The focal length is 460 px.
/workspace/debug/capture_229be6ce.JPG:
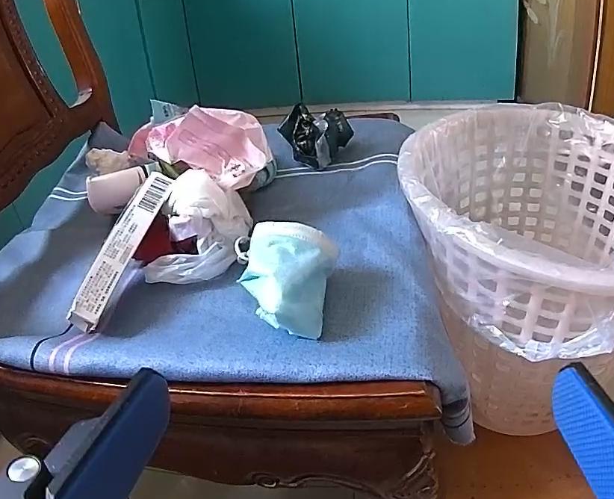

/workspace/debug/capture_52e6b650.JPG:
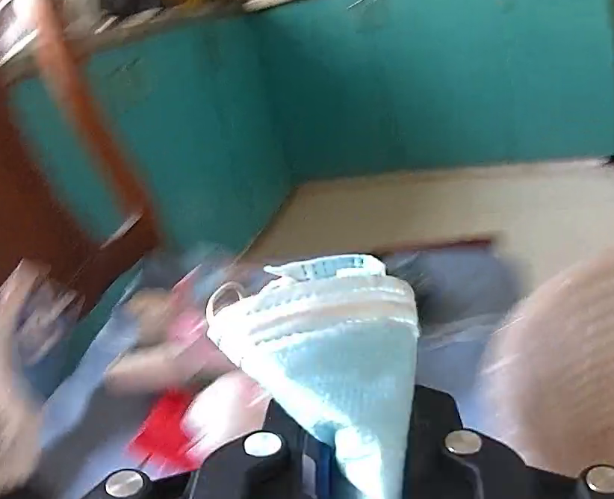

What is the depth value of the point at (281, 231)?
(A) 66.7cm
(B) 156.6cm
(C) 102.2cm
(B) 156.6cm
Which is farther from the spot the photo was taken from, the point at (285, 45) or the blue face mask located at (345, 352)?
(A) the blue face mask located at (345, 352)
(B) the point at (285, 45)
(B) the point at (285, 45)
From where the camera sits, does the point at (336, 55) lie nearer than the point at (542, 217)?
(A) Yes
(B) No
(B) No
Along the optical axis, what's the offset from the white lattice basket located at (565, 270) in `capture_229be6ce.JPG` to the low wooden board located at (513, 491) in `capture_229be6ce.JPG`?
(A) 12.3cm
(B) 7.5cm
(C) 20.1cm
(A) 12.3cm
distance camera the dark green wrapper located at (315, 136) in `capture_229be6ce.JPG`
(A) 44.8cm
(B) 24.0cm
(A) 44.8cm
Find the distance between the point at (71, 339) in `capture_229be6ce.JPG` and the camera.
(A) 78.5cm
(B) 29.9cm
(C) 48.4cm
(B) 29.9cm
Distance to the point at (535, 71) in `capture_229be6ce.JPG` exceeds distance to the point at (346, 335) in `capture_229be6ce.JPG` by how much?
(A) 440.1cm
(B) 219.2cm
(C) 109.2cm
(C) 109.2cm
